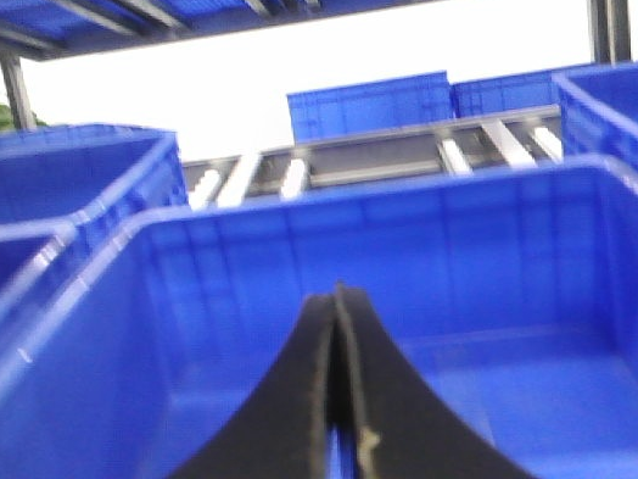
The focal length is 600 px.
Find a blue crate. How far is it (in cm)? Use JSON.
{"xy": [409, 100], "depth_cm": 157.6}
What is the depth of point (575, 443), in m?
0.44
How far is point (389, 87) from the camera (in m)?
1.58
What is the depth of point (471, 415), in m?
0.48
